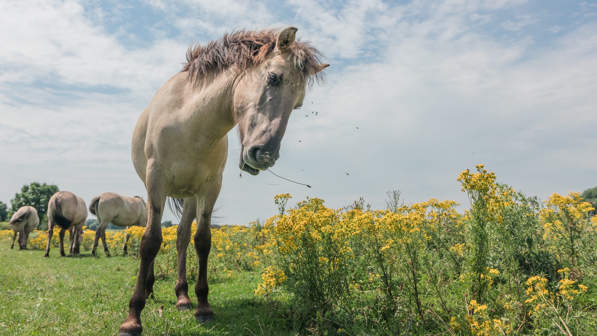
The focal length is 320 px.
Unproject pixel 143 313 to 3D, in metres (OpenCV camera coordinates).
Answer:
(-1.78, 1.67, 3.71)

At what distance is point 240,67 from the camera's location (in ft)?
10.1

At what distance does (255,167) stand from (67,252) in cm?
1498

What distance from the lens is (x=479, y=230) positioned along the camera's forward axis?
8.62ft

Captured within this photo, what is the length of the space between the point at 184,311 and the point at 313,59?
318cm

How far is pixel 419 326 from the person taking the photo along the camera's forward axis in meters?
2.75

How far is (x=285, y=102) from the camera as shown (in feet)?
8.71

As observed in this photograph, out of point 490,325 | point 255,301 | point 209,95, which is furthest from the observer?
point 255,301

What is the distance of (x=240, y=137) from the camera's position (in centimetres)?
296

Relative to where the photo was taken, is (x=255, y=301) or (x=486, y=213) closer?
(x=486, y=213)

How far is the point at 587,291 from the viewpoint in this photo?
3.14m

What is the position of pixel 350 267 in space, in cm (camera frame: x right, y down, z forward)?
(62, 119, 388)

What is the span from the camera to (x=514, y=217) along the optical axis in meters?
3.46

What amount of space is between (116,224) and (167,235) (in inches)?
370

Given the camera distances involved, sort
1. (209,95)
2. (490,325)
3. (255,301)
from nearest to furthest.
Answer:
(490,325)
(209,95)
(255,301)

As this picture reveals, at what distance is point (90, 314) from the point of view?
3887 millimetres

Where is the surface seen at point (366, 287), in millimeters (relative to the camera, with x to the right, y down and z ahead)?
(819, 1434, 3885)

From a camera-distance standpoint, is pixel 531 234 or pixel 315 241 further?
pixel 531 234

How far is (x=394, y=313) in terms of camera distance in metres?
2.96

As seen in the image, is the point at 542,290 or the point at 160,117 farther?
the point at 160,117

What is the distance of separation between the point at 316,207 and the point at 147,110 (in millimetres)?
2671

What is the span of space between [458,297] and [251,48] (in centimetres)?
312

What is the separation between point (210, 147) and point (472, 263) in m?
2.68
